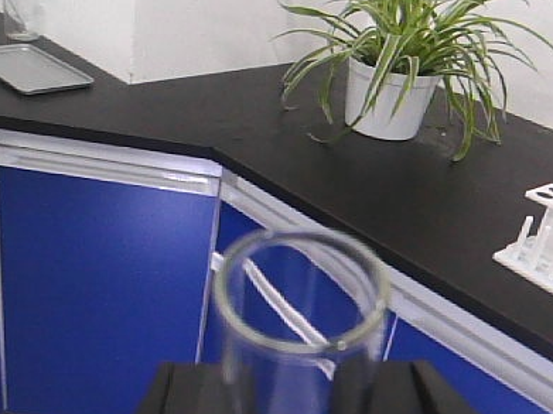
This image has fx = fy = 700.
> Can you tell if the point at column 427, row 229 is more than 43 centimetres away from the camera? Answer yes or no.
yes
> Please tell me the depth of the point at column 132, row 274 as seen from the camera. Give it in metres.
1.299 metres
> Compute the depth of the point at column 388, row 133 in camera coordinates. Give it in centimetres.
128.3 centimetres
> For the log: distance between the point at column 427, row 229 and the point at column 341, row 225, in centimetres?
12.8 centimetres
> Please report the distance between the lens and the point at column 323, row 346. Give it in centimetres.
9.3 centimetres
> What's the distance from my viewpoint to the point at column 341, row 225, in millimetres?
976 millimetres
